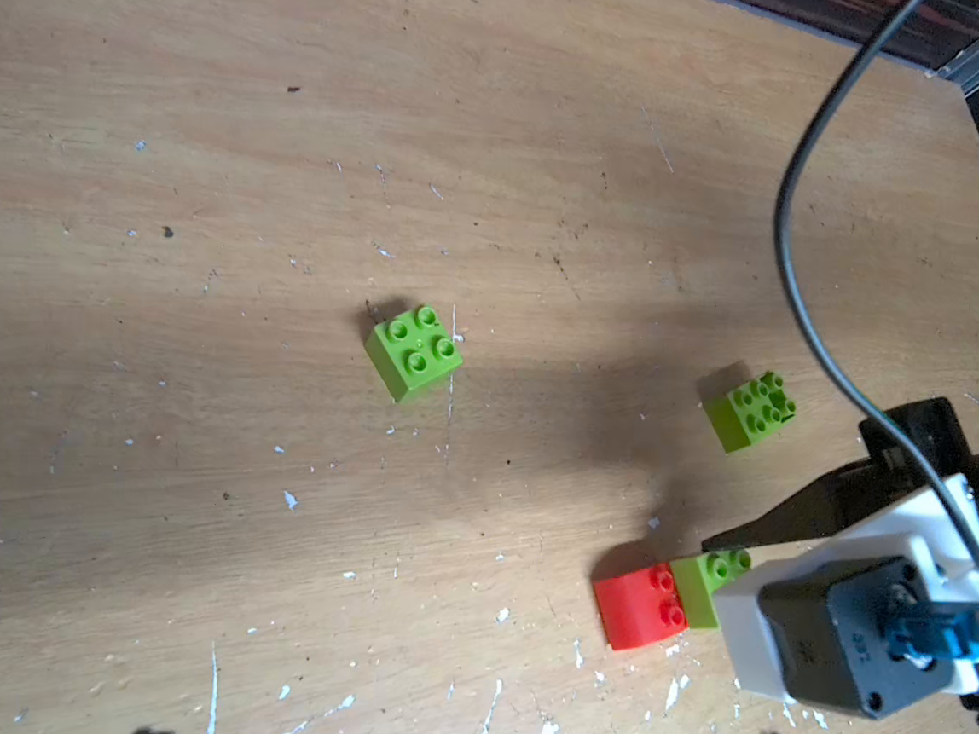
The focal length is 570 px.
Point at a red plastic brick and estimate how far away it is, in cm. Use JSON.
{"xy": [644, 614], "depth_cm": 28.4}
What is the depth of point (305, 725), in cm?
22.5
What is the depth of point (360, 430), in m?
0.26
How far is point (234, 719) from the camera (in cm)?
21.6
